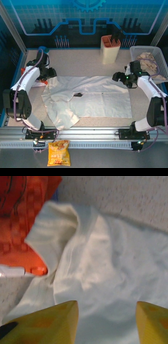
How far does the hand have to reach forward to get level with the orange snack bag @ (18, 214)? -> 6.9 centimetres
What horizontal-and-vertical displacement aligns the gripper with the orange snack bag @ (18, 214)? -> left 8.6 centimetres and up 4.9 centimetres
